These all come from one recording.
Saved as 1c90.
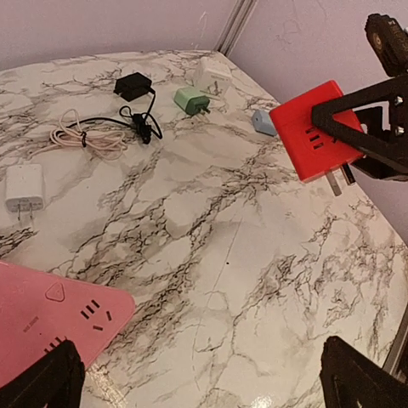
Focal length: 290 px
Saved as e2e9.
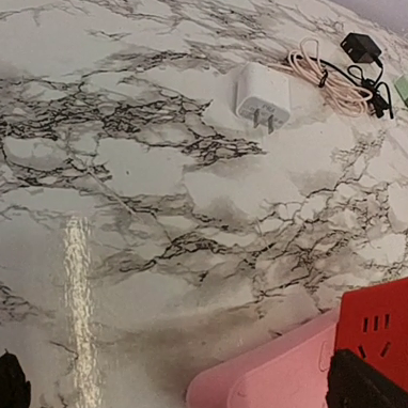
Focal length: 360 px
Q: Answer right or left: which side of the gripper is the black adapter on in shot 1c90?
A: Left.
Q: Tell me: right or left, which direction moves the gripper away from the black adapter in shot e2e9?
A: Left.
